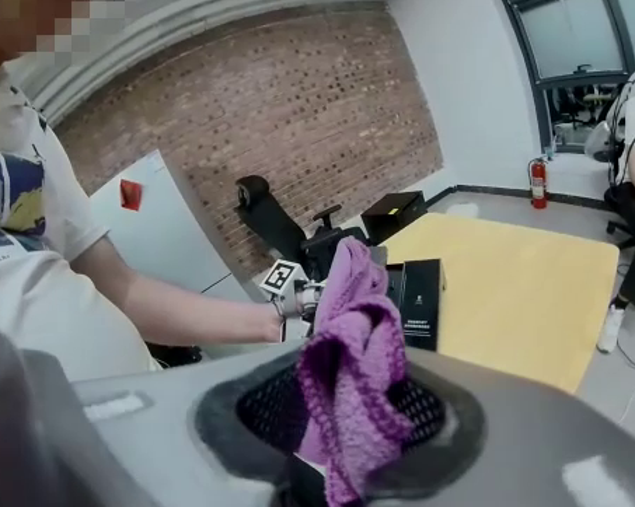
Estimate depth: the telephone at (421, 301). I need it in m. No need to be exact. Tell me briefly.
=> Approximately 0.3 meters.
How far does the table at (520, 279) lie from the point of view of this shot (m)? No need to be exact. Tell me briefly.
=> 0.3 meters, roughly.
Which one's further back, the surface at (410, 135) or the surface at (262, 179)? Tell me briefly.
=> The surface at (410, 135) is further.
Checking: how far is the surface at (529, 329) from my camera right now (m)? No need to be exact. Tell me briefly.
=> Roughly 0.2 meters from the viewpoint.
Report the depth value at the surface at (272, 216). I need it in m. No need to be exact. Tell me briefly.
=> Roughly 1.4 meters from the viewpoint.
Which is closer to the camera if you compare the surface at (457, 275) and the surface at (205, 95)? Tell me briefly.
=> The surface at (457, 275) is closer to the camera.
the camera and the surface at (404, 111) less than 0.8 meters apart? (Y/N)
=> N
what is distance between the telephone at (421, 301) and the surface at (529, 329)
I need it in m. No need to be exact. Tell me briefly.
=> Close to 0.2 meters.
